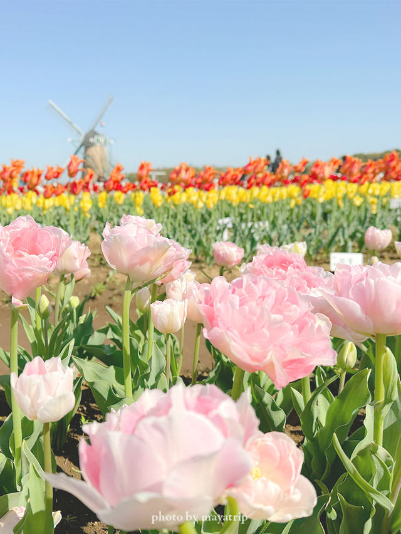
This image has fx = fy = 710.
breadth of the tulip bud located at x=168, y=314 = 46 millimeters
distance the flower stem located at x=14, y=402 to the tulip bud located at x=168, y=314 = 210 millimeters
viewer distance to the tulip bud located at x=168, y=314 = 869 millimeters
the flower stem located at x=14, y=402 depth estimate = 844 millimeters
